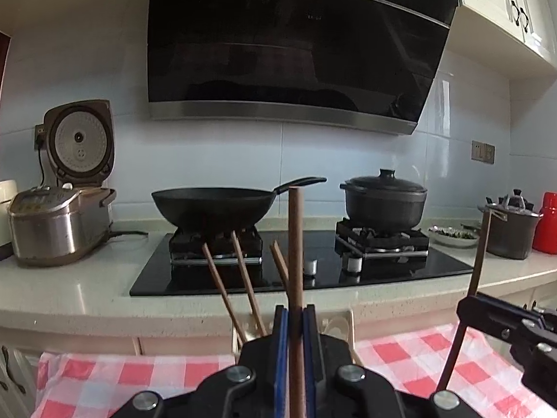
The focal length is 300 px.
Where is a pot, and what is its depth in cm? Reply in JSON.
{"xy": [385, 202], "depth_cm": 73.5}
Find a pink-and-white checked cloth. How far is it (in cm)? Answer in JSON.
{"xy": [80, 388], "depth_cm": 34.7}
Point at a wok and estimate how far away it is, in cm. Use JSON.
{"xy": [208, 211], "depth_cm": 61.7}
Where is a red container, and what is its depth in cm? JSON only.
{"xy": [551, 233], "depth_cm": 86.5}
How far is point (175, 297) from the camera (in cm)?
49.8
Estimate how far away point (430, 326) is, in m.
0.599
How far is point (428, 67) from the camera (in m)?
0.827
